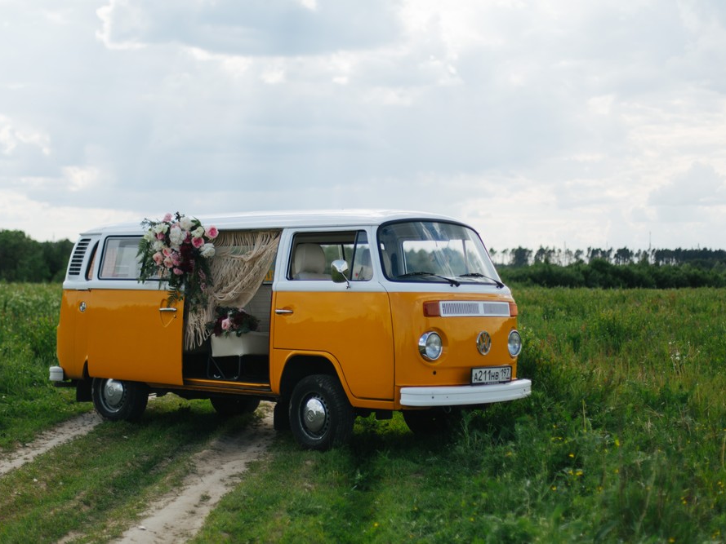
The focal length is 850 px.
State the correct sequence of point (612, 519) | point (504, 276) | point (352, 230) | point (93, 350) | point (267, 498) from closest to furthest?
point (612, 519)
point (267, 498)
point (352, 230)
point (93, 350)
point (504, 276)

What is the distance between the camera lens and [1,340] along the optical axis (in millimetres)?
16264

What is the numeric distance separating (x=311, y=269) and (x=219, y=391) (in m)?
2.14

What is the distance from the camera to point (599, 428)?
9.06 metres

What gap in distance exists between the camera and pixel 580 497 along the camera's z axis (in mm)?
6672

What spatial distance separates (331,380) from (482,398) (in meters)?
1.68

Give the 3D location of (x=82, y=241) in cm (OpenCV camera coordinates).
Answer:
(-402, -44, 1216)

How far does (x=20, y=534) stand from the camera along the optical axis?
716cm

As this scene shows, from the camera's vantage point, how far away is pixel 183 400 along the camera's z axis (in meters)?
13.9

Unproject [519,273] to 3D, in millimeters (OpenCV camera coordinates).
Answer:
(9169, 96, 49647)

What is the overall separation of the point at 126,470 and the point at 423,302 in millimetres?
3717

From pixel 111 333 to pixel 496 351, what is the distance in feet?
17.6

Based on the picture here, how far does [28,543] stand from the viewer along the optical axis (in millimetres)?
7001

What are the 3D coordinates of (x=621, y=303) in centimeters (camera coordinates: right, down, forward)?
(674, 83, 2213)

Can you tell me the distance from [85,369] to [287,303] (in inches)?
157

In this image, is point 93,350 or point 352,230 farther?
point 93,350

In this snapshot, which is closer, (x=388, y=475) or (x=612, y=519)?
(x=612, y=519)

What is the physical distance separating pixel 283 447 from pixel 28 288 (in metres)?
20.0

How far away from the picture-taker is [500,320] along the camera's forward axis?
941 centimetres

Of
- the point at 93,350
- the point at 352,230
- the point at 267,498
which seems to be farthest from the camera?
the point at 93,350

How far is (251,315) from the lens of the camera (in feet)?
36.3

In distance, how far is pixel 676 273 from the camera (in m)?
44.2

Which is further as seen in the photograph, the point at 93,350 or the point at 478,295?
the point at 93,350
